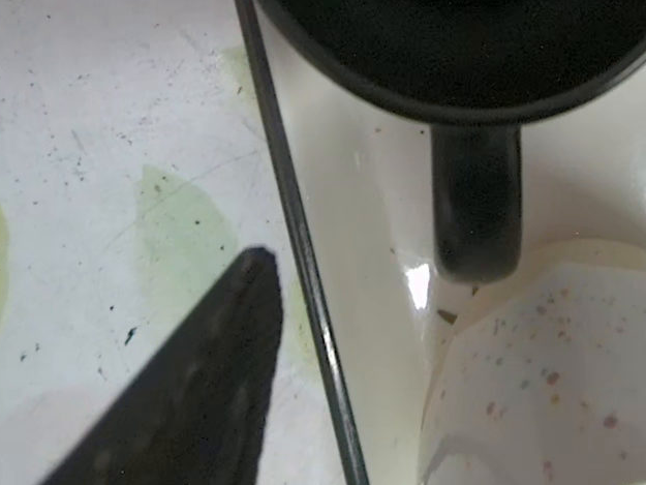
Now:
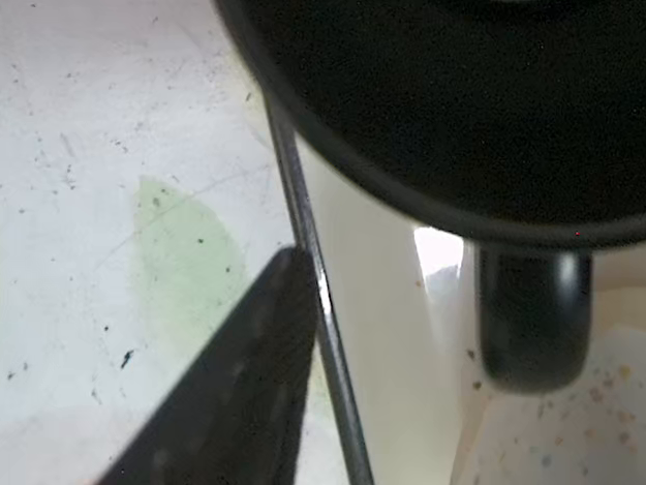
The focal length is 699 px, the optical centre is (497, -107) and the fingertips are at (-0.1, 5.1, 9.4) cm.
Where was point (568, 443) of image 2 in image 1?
[517, 346]
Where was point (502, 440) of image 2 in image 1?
[464, 357]
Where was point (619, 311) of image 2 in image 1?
[567, 251]
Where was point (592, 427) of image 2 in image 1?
[536, 332]
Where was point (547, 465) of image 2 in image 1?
[499, 364]
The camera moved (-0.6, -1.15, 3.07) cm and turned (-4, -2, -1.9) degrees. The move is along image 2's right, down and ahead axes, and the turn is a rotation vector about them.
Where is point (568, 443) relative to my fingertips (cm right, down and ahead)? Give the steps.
Same point in image 1: (517, 346)
Lens distortion: small
With the camera's turn undone = (517, 346) rotated by (4, 2, 1.9) degrees = (526, 281)
Parallax in y = 281 - 443 = -162 px
Pixels from centre = 281 - (-107) = 388 px
Depth = (focal length * move down - pixels from centre * move ahead) / parallax = (699 * (-1.15) - 388 * 3.07) / (-162) = (-803.85 - 1191.16) / (-162) = -1995.01 / (-162) = 12.3 cm
Right of the camera ≈ 1.3 cm
Down from the camera ≈ 9.1 cm
From the fingertips = (right, down, depth) - fingertips = (1.3, 9.1, 12.3) - (-0.1, 5.1, 9.4) = (1.4, 4.0, 2.9) cm
Would closing now pinch that exact spot? no
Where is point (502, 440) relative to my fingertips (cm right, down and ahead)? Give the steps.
Same point in image 1: (464, 357)
Lens distortion: small
With the camera's turn undone = (464, 357) rotated by (4, 2, 1.9) degrees = (475, 288)
Parallax in y = 288 - 440 = -152 px
Pixels from centre = 288 - (-107) = 395 px
Depth = (focal length * move down - pixels from centre * move ahead) / parallax = (699 * (-1.15) - 395 * 3.07) / (-152) = (-803.85 - 1212.65) / (-152) = -2016.5 / (-152) = 13.3 cm
Right of the camera ≈ 0.1 cm
Down from the camera ≈ 9.8 cm
From the fingertips = (right, down, depth) - fingertips = (0.1, 9.8, 13.3) - (-0.1, 5.1, 9.4) = (0.2, 4.7, 3.9) cm
Would closing now pinch that exact spot? no
